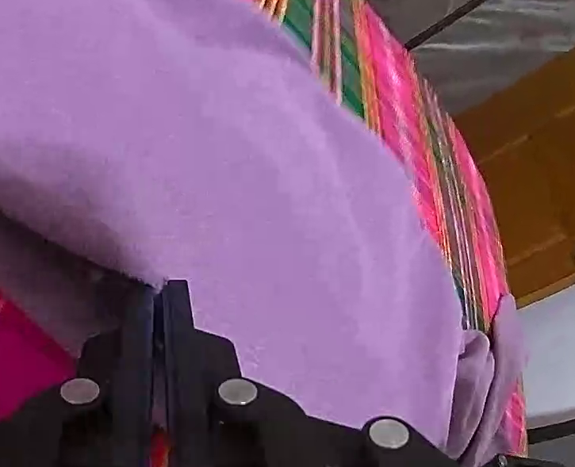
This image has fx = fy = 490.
1. For this photo, is the spot at (530, 297) or the spot at (362, 143) closer to the camera? Format: JSON
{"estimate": "spot at (362, 143)"}
2. depth from camera for the spot at (38, 277)
(Unit: mm) Format: JSON
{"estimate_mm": 118}
3. What is the depth value of the spot at (55, 210), in mm? Format: JSON
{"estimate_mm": 118}
4. What's the depth to the spot at (366, 245), in mm? Format: JSON
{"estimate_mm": 252}
5. Would the spot at (297, 442) be more than 32 mm from the camera in this shot? Format: JSON
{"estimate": true}
6. Distance of the spot at (38, 277) relative to the spot at (366, 245), in mm? Format: JSON
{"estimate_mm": 172}
